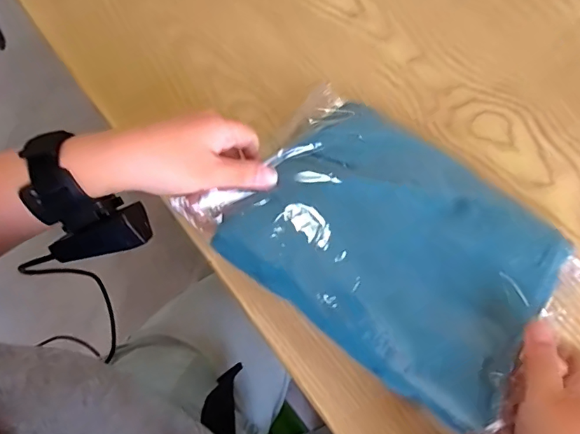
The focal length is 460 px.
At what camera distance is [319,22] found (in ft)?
1.558

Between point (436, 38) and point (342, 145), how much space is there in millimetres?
195

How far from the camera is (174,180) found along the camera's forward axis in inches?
12.82

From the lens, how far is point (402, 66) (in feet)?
1.517

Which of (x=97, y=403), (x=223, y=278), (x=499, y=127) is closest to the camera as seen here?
(x=97, y=403)

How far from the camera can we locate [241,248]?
0.333 metres

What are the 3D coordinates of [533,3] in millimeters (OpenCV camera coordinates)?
(260, -229, 500)

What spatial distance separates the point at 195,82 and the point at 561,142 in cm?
35.0

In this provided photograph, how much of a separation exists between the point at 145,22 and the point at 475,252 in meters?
0.383

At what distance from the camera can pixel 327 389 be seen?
364 mm

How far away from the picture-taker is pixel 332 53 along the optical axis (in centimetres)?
46.5

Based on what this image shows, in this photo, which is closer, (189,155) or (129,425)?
(129,425)

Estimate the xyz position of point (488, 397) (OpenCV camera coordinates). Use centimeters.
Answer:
(12.8, 11.7, 30.2)

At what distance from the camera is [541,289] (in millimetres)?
351

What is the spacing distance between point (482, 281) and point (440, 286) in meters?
0.033

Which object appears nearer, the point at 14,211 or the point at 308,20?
the point at 14,211

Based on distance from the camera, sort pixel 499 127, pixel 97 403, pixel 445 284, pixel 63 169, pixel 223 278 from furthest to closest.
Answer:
pixel 499 127 > pixel 223 278 > pixel 445 284 > pixel 63 169 > pixel 97 403

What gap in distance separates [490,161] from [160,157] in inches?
11.65

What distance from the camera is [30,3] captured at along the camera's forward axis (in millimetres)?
482

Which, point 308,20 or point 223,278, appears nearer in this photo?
point 223,278

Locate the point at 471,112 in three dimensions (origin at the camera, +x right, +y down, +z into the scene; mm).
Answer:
(174, -100, 447)

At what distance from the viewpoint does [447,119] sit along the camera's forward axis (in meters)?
0.444

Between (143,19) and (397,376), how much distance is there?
41.2cm
